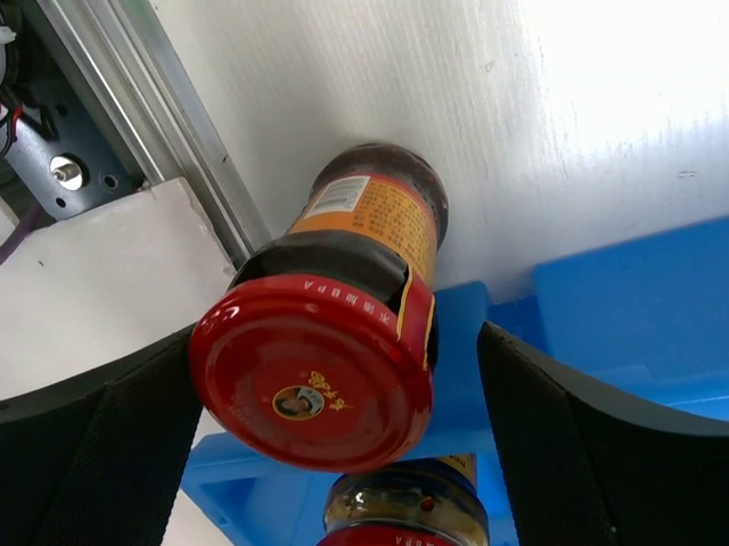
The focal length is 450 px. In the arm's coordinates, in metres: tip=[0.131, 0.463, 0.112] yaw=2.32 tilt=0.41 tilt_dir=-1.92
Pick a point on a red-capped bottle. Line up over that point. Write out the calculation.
Red-capped bottle: pixel (320, 377)
Spot straight below the gripper: (345, 329)
Error right in the image ≈ 0.003 m
Error up in the image ≈ 0.012 m (measured parallel to the ground, though from here the point appears below the landing spot)
Image right, in the arm's axes = (cos(yaw), sin(yaw)) = (cos(2.32), sin(2.32)) = (-0.681, 0.732)
Image up, in the arm's axes = (-sin(yaw), cos(yaw)) = (-0.732, -0.681)
Move = error right · image right + error up · image up = 0.003 · (-0.681, 0.732) + 0.012 · (-0.732, -0.681) = (-0.011, -0.006) m
Target = tip + move = (0.131, 0.463) + (-0.011, -0.006) = (0.120, 0.457) m
Length of the move = √((-0.011)² + (-0.006)²) = 0.013 m
Lined up already (within 0.02 m)? 0.013 < 0.02, so yes
